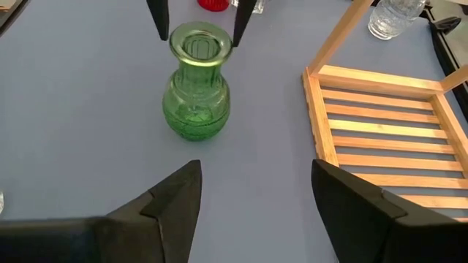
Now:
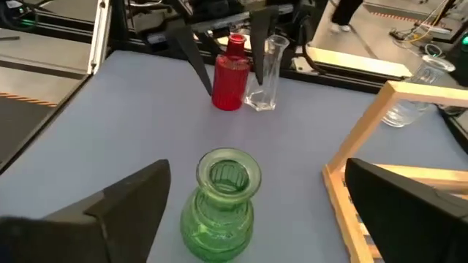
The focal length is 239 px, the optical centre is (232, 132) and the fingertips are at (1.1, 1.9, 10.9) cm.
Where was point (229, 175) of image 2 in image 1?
[203, 49]
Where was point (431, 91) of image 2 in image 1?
out of view
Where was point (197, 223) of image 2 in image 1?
[177, 99]
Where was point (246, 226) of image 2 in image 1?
[223, 101]
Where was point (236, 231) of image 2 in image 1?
[214, 104]
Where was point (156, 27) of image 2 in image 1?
out of view
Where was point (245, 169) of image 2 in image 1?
[217, 41]
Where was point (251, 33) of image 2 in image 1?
out of view
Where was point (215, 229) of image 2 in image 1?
[193, 102]
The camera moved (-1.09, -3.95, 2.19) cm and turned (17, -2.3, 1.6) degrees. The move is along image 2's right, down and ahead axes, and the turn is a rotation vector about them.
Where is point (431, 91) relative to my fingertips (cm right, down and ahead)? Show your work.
Match in image 1: out of view, so can't triangulate
Depth by eye ≈ 24.7 cm
Right of the camera ≈ 20.8 cm
Down from the camera ≈ -4.3 cm
From the fingertips = (right, down, depth) - fingertips = (20.8, -4.3, 24.7) - (1.1, 1.9, 10.9) = (19.7, -6.2, 13.8) cm
Is that point where the fingertips would close? no
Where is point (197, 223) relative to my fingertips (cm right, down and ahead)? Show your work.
Match in image 1: (177, 99)
Lens distortion: small
Corrected for the turn = (177, 99) rotated by (-17, 2.3, -1.6) degrees = (187, 172)
Disparity in y = 172 - 223 = -51 px
Pixels from centre = 172 - 132 = 40 px
Depth = (focal length × move down - pixels from centre × move ahead) / disparity = (239 × (-3.95) - 40 × 2.19) / (-51) = (-944.05 - 87.6) / (-51) = -1031.65 / (-51) = 20.2 cm
Right of the camera = (x - centre x) × depth / focal length = (197 - 232) × 20.2 / 239 = -3.0 cm
Down from the camera = (y - centre y) × depth / focal length = (223 - 132) × 20.2 / 239 = 7.7 cm
From the fingertips = (right, down, depth) - fingertips = (-3.0, 7.7, 20.2) - (1.1, 1.9, 10.9) = (-4.1, 5.8, 9.3) cm
Is that point where the fingertips would close? no
